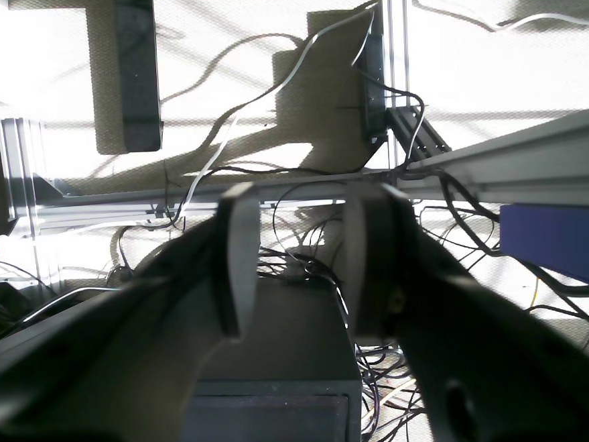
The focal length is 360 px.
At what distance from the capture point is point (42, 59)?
87.0 centimetres

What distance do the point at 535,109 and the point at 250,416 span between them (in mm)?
844

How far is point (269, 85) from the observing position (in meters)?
0.828

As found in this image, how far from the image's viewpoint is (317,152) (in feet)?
2.703

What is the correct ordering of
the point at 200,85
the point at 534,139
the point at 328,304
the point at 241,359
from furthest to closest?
the point at 200,85 > the point at 328,304 > the point at 241,359 > the point at 534,139

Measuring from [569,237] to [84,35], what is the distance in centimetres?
100.8

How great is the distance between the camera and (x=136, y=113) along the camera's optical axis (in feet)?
2.788

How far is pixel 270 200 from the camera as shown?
0.806m

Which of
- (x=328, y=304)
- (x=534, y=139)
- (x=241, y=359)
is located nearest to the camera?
(x=534, y=139)

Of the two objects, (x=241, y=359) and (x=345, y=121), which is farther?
(x=345, y=121)

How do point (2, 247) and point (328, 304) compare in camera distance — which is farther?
point (2, 247)

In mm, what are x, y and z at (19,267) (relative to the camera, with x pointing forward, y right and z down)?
(860, -633, 109)

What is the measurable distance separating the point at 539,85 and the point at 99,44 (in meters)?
0.991

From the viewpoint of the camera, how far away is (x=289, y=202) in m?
0.804

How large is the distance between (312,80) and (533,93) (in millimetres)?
491

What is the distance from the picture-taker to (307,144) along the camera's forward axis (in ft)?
2.705

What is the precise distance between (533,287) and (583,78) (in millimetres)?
480

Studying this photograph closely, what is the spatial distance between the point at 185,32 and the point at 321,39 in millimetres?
305

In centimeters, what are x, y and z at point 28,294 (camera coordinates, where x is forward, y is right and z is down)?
(86.5, -61.6, 17.0)

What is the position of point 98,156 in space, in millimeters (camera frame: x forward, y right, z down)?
(870, -453, -149)

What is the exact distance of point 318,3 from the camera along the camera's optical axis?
2.646 ft

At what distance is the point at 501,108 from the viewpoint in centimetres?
79.7

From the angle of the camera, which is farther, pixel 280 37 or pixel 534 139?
pixel 280 37
